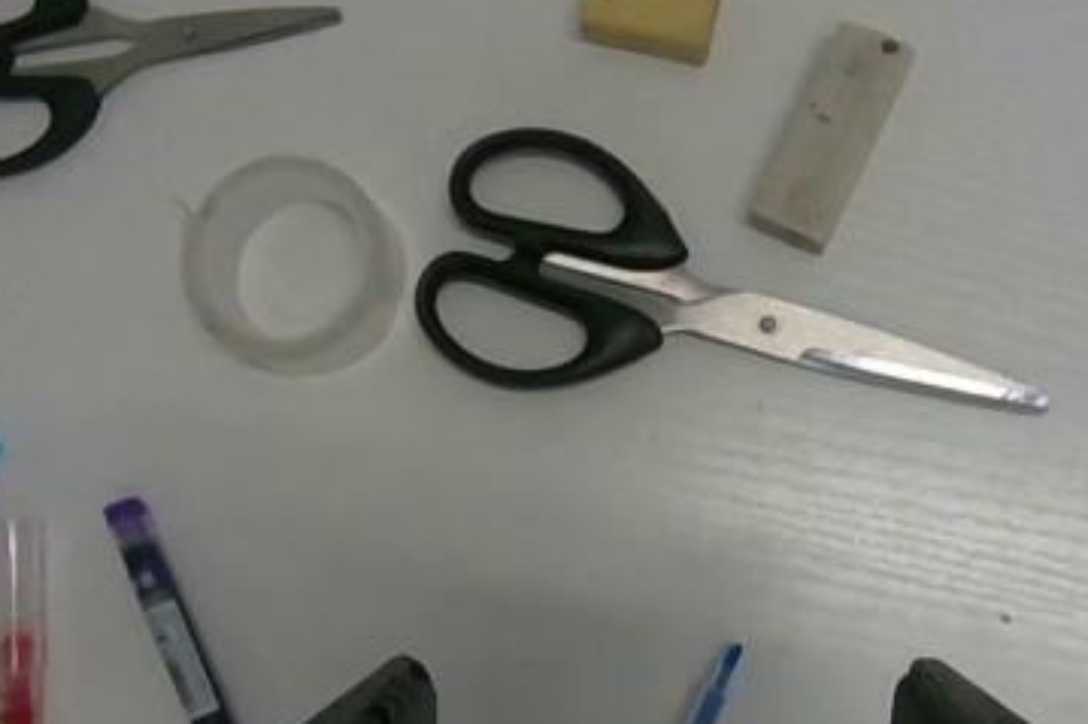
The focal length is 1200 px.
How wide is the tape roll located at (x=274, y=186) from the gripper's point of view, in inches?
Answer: Approximately 2.1 in.
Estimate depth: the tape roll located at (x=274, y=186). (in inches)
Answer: Roughly 11.4 in from the viewpoint.
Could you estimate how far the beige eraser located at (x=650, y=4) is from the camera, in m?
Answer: Around 0.291 m.
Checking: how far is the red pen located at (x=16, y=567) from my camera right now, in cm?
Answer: Maybe 29.6 cm.
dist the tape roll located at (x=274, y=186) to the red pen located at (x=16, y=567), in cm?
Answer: It's about 11.5 cm.
